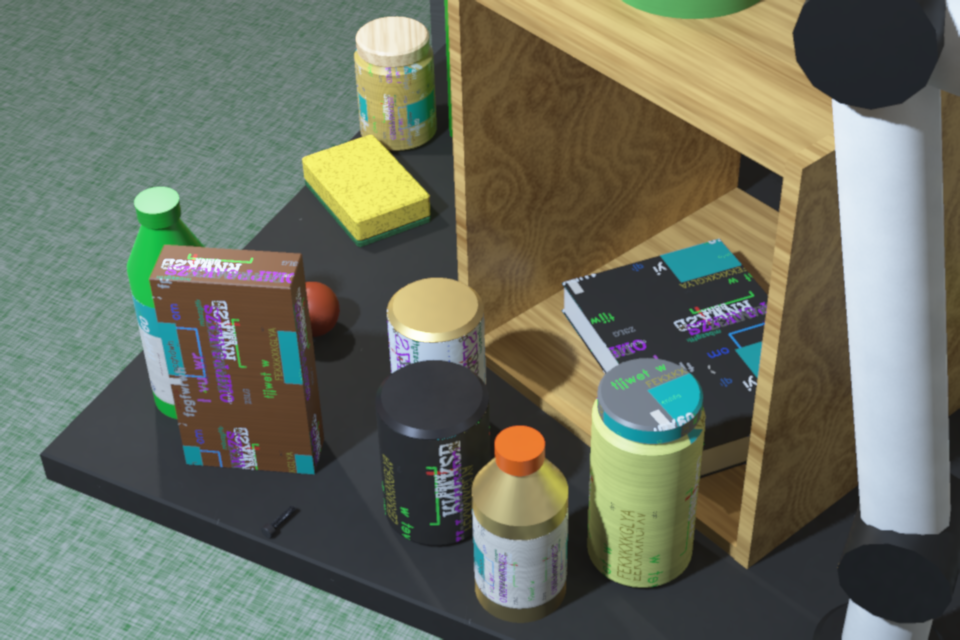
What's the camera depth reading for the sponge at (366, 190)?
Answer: 133.9cm
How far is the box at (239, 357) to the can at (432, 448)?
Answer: 15.1cm
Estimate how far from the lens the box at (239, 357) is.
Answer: 106.5cm
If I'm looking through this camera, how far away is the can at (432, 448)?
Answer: 101.3cm
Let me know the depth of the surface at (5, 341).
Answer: 248.4cm
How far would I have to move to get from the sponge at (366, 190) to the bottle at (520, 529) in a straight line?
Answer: 45.5cm
